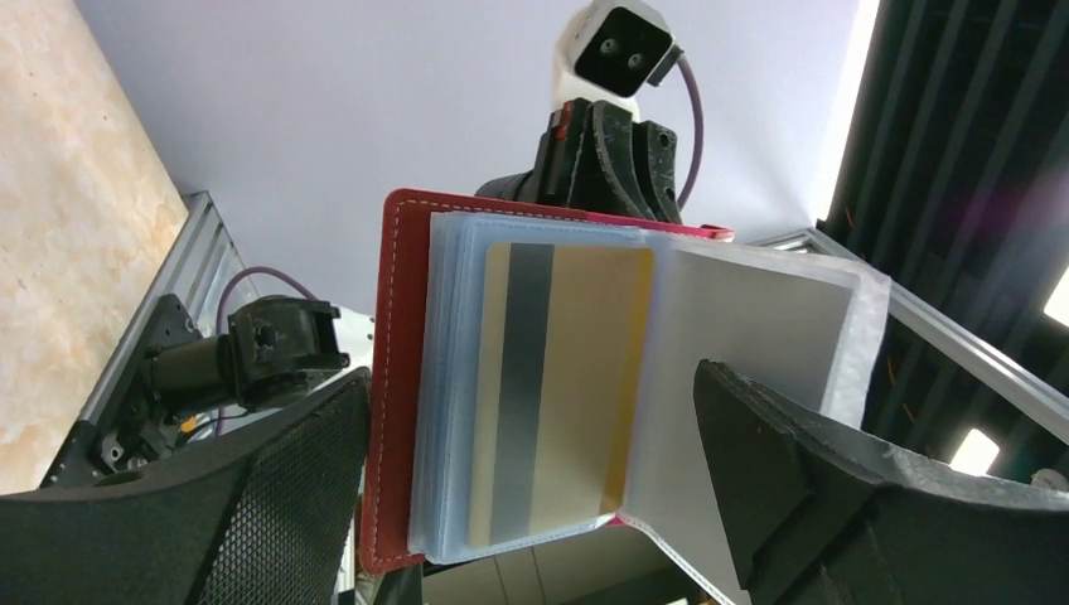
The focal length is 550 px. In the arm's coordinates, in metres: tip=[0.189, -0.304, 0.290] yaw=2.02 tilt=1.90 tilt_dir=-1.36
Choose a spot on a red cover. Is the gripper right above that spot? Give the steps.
Red cover: pixel (410, 207)
Where the gripper would land: (543, 373)
Offset right in the picture ≈ -0.037 m
Offset up in the picture ≈ -0.037 m, ignoring height (the point only appears above the landing spot because of the viewpoint)
Picture right, in the arm's axes = (cos(yaw), sin(yaw)) = (cos(2.02), sin(2.02)) = (-0.434, 0.901)
Picture up, in the arm's axes = (-sin(yaw), cos(yaw)) = (-0.901, -0.434)
Move = offset right * picture right + offset up * picture up = -0.037 * (-0.434, 0.901) + (-0.037) * (-0.901, -0.434) = (0.049, -0.017) m
New position = tip + move = (0.189, -0.304) + (0.049, -0.017) = (0.238, -0.321) m
Distance to move = sqrt(0.049^2 + (-0.017)^2) = 0.052 m
Lined up (within 0.02 m)? 0.052 >= 0.02, so no
